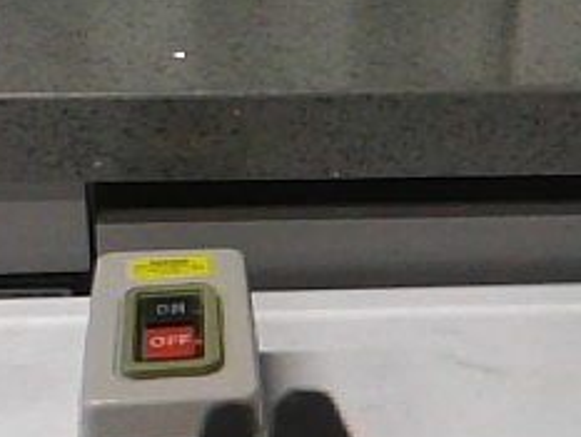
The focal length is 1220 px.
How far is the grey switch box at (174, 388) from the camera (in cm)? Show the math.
Real size ≈ 5.5 cm
Opposite edges: (83, 388), (258, 388)
Size in pixels = 258 − 83 = 175 px
Depth = focal length × real size ÷ size in pixels = 1220 × 5.5 ÷ 175 = 38.3 cm
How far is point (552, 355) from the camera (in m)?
0.499
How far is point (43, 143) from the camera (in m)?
0.506
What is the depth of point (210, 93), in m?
0.504
